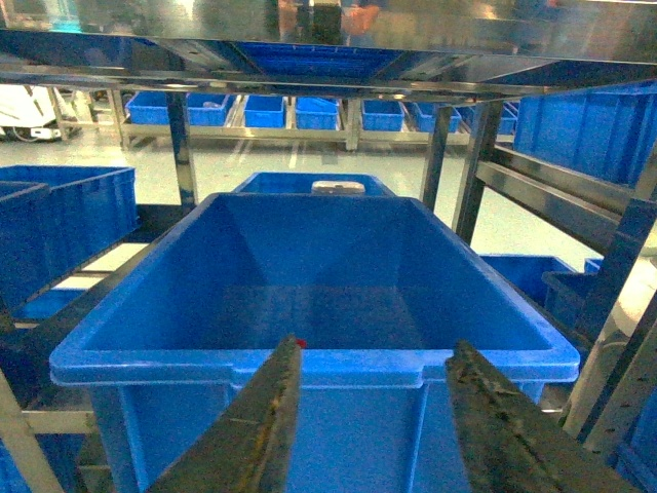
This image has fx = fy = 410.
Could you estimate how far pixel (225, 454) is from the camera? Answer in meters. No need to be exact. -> 0.06 m
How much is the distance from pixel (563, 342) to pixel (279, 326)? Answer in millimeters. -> 418 mm
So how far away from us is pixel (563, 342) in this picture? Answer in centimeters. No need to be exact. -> 30 cm
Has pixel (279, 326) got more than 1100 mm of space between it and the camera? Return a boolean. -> False
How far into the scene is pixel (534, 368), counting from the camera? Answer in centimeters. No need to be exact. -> 27 cm
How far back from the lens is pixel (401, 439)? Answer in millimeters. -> 284 mm
